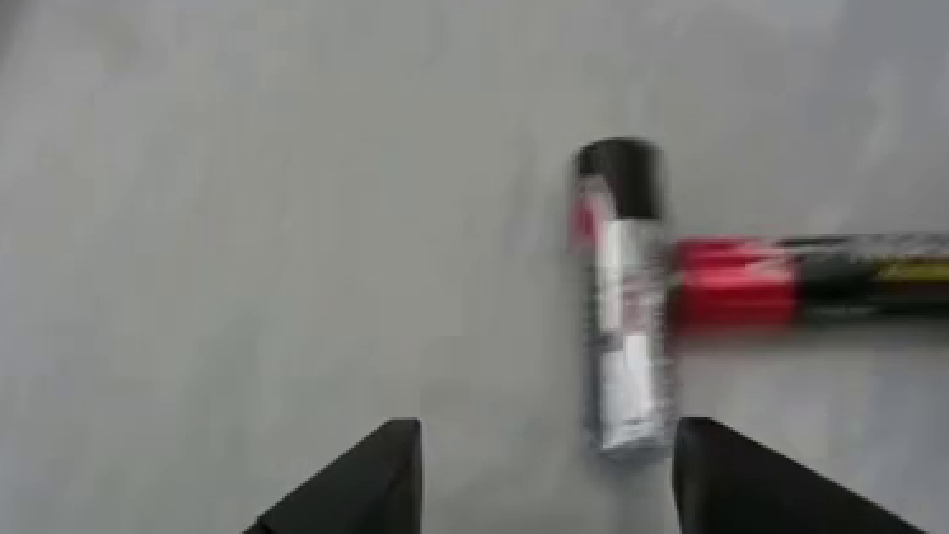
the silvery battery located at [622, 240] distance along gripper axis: 0.7 inches
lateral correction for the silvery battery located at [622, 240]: Right
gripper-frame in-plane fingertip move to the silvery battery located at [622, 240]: Right 0.5 inches, then up 1.0 inches
